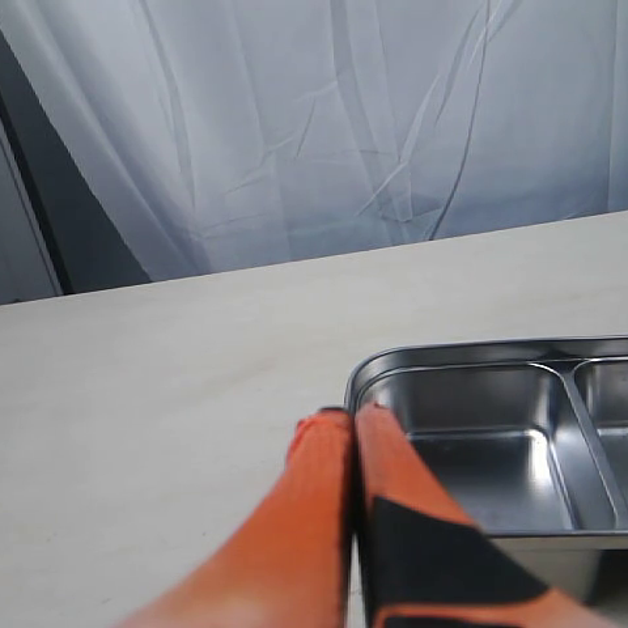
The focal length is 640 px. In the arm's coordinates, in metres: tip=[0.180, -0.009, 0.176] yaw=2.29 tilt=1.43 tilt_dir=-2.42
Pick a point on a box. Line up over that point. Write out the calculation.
Box: at (558, 355)
Going straight down, the gripper lands: below the picture
Error right in the picture: about 0.121 m
Error up in the picture: about 0.242 m
Picture right, in the arm's axes = (cos(yaw), sin(yaw)) = (cos(2.29), sin(2.29)) = (-0.659, 0.752)
Picture up, in the arm's axes = (-sin(yaw), cos(yaw)) = (-0.752, -0.659)
Move = error right * picture right + error up * picture up = 0.121 * (-0.659, 0.752) + 0.242 * (-0.752, -0.659) = (-0.262, -0.068) m
Goal = tip + move = (0.180, -0.009) + (-0.262, -0.068) = (-0.082, -0.077) m
Distance to move = sqrt((-0.262)^2 + (-0.068)^2) = 0.271 m
Lined up already (within 0.02 m)? 0.271 >= 0.02, so no
